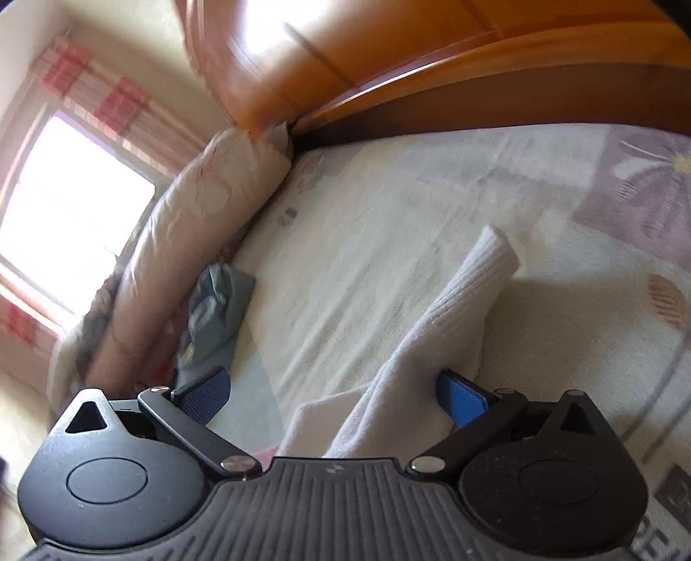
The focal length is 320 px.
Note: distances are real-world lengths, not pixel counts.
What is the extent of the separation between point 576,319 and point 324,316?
19.9 centimetres

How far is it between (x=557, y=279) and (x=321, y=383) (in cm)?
16.9

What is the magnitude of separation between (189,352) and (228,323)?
0.075 meters

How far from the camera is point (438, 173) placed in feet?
0.806

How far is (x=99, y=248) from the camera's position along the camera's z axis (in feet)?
6.619

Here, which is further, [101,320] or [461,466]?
[101,320]

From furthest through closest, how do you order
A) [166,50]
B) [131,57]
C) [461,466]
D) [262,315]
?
[131,57] → [166,50] → [262,315] → [461,466]

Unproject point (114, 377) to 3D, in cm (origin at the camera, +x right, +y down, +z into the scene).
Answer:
(-54.1, 19.7, 63.4)

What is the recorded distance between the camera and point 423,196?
24.6 cm

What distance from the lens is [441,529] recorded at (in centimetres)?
3.9

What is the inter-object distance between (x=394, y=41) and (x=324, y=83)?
0.208m

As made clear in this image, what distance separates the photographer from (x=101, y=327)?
658 millimetres

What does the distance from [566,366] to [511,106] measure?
195 mm

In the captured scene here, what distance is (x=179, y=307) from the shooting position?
671 millimetres

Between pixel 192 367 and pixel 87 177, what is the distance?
242.1 centimetres

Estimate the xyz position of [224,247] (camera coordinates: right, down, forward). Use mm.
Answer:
(-237, -105, 655)

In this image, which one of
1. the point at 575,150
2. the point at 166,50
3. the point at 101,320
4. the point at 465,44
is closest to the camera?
the point at 575,150

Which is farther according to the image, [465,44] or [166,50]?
[166,50]

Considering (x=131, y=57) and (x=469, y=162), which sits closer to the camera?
(x=469, y=162)

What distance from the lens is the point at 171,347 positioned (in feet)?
2.257

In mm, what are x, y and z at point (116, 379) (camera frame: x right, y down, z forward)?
(-537, 203, 636)

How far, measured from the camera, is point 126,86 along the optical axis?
1.492 m

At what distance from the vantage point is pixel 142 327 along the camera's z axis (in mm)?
633
